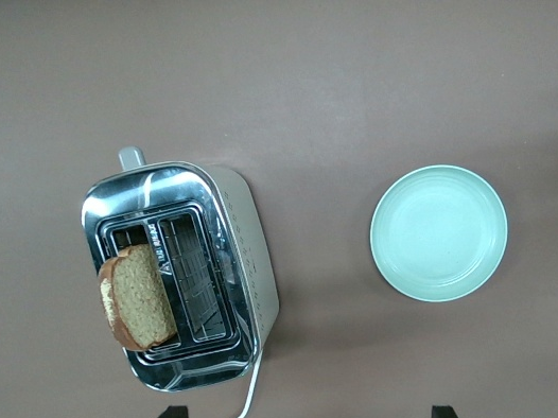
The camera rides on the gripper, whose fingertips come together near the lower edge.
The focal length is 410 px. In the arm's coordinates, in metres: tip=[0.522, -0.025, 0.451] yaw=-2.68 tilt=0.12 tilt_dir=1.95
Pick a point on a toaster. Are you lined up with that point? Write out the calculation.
Toaster: pixel (187, 209)
Spot straight below the gripper: (333, 236)
Error right in the picture ≈ -0.147 m
Error up in the picture ≈ 0.059 m
Picture right, in the arm's axes = (cos(yaw), sin(yaw)) = (cos(-2.68), sin(-2.68)) = (-0.895, -0.445)
Picture up, in the arm's axes = (-sin(yaw), cos(yaw)) = (0.445, -0.895)
Move = error right × picture right + error up × picture up = -0.147 × (-0.895, -0.445) + 0.059 × (0.445, -0.895) = (0.158, 0.013) m
New position = tip + move = (0.522, -0.025) + (0.158, 0.013) = (0.680, -0.012) m
Length of the move = √(0.158² + 0.013²) = 0.159 m
Lined up (within 0.02 m)? 0.159 ≥ 0.02, so no
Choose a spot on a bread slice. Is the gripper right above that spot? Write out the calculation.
Bread slice: pixel (135, 299)
Spot straight below the gripper: (333, 236)
Error right in the picture ≈ -0.200 m
Error up in the picture ≈ -0.030 m
Picture right, in the arm's axes = (cos(yaw), sin(yaw)) = (cos(-2.68), sin(-2.68)) = (-0.895, -0.445)
Picture up, in the arm's axes = (-sin(yaw), cos(yaw)) = (0.445, -0.895)
Move = error right × picture right + error up × picture up = -0.200 × (-0.895, -0.445) + (-0.030) × (0.445, -0.895) = (0.166, 0.116) m
New position = tip + move = (0.522, -0.025) + (0.166, 0.116) = (0.688, 0.091) m
Length of the move = √(0.166² + 0.116²) = 0.203 m
Lined up (within 0.02 m)? 0.203 ≥ 0.02, so no
